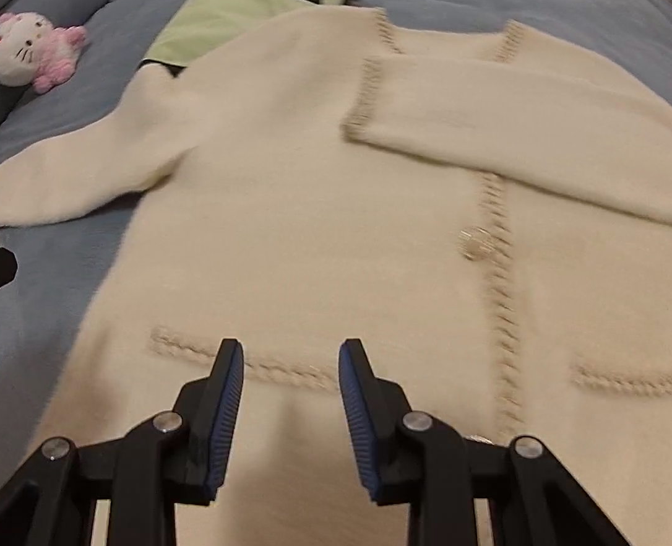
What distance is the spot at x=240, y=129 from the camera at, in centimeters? 31.9 cm
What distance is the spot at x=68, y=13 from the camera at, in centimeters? 59.2 cm
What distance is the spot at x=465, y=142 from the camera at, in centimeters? 28.3 cm
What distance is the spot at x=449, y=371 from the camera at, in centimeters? 20.0 cm
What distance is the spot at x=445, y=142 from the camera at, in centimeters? 28.5 cm
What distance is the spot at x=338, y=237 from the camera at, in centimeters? 25.7 cm
